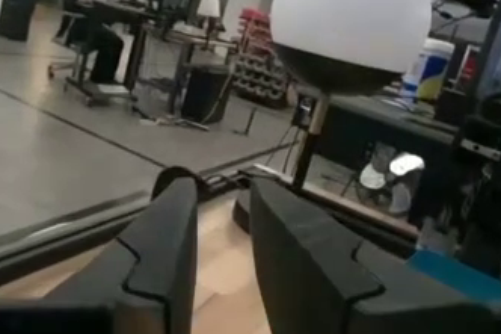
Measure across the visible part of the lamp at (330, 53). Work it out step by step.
Physical size ~ 17.3 cm
Edge pixels: (273, 2), (372, 91)
Size in pixels = sqrt((372 - 273)**2 + (91 - 2)**2) = 133 px
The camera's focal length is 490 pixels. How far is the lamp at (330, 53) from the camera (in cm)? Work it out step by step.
Depth = focal length * physical size / size in pixels = 490 * 17.3 / 133 = 63.7 cm
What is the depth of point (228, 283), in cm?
51.5
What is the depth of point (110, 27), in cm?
427.2
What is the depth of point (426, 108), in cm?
142.1
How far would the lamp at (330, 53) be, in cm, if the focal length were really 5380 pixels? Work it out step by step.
Depth = focal length * physical size / size in pixels = 5380 * 17.3 / 133 = 699.8 cm
